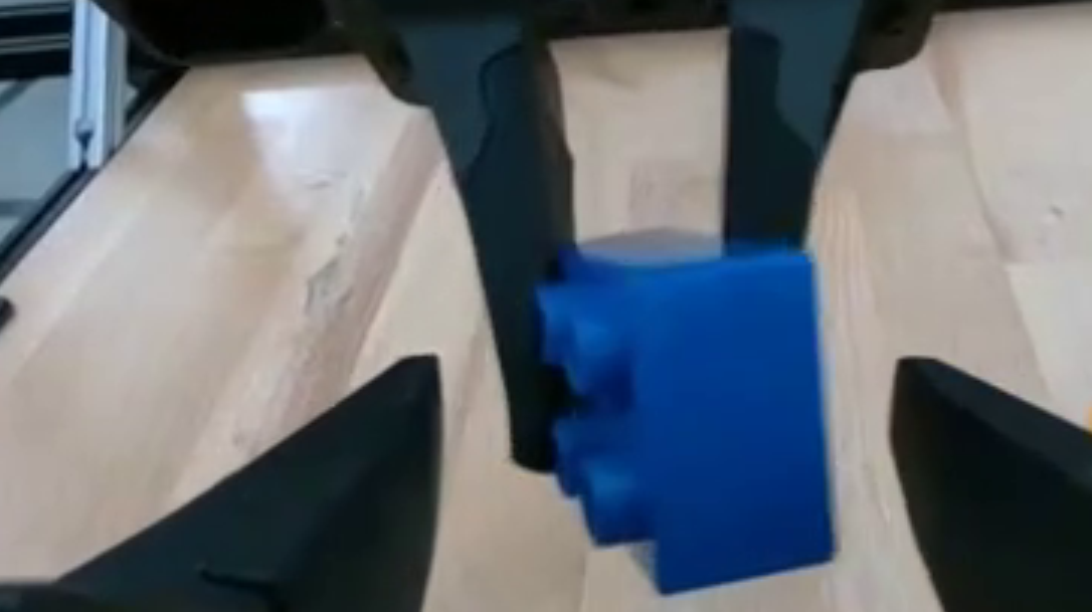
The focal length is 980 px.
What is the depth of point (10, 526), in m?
0.310
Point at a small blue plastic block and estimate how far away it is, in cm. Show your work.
Location: (680, 342)
Endpoints: (675, 264), (701, 586)
Span in the image = √((701 - 675)² + (586 - 264)²) = 323 px
Physical span ≈ 3.2 cm
Distance from the camera = focal length · physical span / span in the image = 980 · 3.2 / 323 = 9.7 cm
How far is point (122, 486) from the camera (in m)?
0.318
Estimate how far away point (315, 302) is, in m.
0.382
